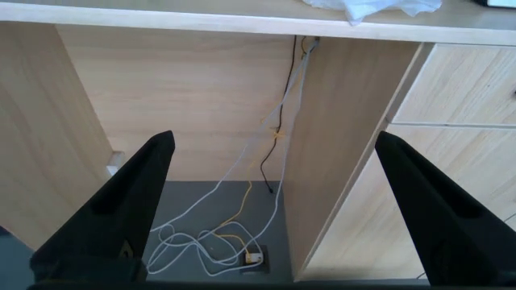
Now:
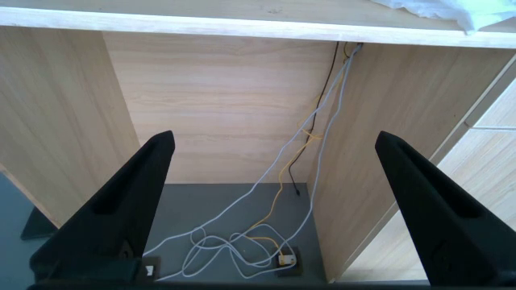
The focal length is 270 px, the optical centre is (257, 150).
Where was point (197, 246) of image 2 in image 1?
[164, 244]
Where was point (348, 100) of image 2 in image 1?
[308, 97]
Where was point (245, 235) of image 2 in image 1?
[214, 233]
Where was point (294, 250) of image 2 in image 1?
[262, 248]
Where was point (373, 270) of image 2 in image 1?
[335, 268]
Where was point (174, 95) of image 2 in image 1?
[137, 91]
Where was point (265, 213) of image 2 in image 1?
[236, 211]
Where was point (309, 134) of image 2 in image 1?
[274, 131]
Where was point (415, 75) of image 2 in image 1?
[353, 70]
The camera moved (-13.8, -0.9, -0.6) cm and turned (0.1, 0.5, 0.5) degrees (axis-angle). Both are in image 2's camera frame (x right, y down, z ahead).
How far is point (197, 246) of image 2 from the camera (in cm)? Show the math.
Same point in image 1: (164, 244)
Lens distortion: small
Without the rotation = (164, 244) rotated by (-0.1, -0.5, -0.5) degrees = (162, 246)
Shift in x = 162 - 197 = -35 px
Pixels from centre = 162 - 257 = -95 px
Depth = (focal length * move right - pixels from centre * move ahead) / shift = (270 * (-13.8) - (-95) * (-0.6)) / (-35) = (-3726 - 57) / (-35) = -3783 / (-35) = 108.1 cm
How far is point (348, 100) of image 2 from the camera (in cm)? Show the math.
Same point in image 1: (308, 97)
Lens distortion: small
Without the rotation = (308, 97) rotated by (-0.1, -0.5, -0.5) degrees = (305, 97)
Shift in x = 305 - 348 = -43 px
Pixels from centre = 305 - 257 = 48 px
Depth = (focal length * move right - pixels from centre * move ahead) / shift = (270 * (-13.8) - 48 * (-0.6)) / (-43) = (-3726 - (-28.8)) / (-43) = -3697.2 / (-43) = 86.0 cm
